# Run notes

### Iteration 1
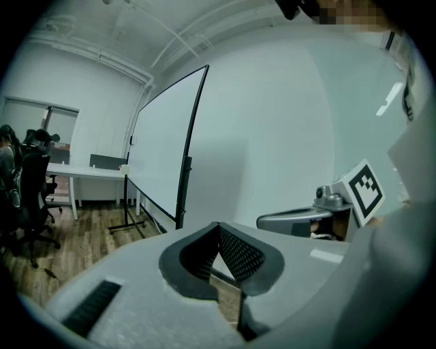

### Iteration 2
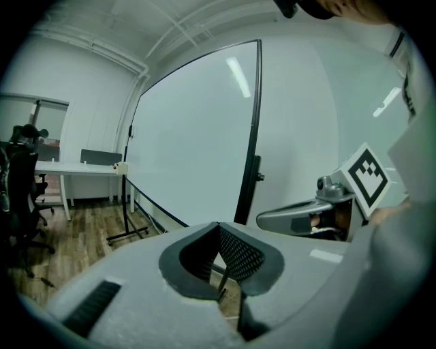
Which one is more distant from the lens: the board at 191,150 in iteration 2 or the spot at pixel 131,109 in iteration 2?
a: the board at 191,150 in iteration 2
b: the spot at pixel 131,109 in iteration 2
b: the spot at pixel 131,109 in iteration 2
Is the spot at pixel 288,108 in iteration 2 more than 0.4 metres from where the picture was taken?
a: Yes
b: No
a: Yes
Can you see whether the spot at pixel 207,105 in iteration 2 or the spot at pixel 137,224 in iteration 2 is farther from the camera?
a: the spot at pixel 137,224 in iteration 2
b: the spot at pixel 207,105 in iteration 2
a: the spot at pixel 137,224 in iteration 2
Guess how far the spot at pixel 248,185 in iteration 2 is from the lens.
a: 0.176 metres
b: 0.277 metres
b: 0.277 metres
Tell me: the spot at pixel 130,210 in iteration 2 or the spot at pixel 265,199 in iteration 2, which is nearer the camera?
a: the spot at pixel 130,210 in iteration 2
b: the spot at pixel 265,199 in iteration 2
b: the spot at pixel 265,199 in iteration 2
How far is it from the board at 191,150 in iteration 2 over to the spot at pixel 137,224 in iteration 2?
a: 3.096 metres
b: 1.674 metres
b: 1.674 metres
